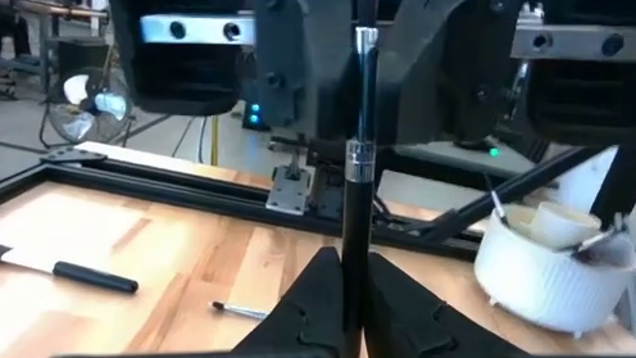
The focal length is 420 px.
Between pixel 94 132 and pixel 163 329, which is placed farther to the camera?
pixel 94 132

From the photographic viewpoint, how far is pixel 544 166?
1.681ft

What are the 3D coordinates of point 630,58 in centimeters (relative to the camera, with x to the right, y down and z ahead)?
(9.7, -3.7, 12.9)

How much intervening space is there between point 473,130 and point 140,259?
366mm

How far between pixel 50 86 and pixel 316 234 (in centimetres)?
371.7

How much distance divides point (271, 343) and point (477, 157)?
917 mm

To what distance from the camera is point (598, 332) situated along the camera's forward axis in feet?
1.463

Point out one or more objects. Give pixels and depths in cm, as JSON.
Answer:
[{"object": "thin makeup brush", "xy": [355, 154], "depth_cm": 8.9}]

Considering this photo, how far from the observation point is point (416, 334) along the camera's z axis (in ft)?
0.211

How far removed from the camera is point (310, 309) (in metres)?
0.071

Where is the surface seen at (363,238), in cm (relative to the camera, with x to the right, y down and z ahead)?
(1.0, 1.3, 9.4)

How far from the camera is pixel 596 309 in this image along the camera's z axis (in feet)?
1.334

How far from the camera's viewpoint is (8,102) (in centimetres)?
341.9

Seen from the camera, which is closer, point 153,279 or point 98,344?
point 98,344

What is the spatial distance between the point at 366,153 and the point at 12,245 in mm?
418

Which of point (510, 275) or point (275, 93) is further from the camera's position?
point (510, 275)

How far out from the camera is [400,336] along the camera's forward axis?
0.068 meters

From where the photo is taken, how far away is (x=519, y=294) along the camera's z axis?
42.1 cm
